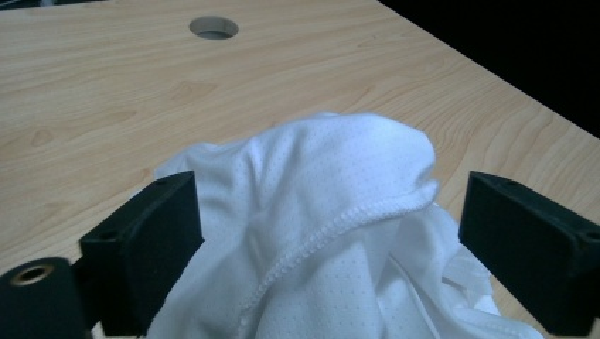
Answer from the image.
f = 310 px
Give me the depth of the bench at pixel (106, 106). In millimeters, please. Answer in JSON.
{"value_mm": 223}

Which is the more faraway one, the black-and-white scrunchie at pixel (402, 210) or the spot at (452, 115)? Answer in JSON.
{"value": null}

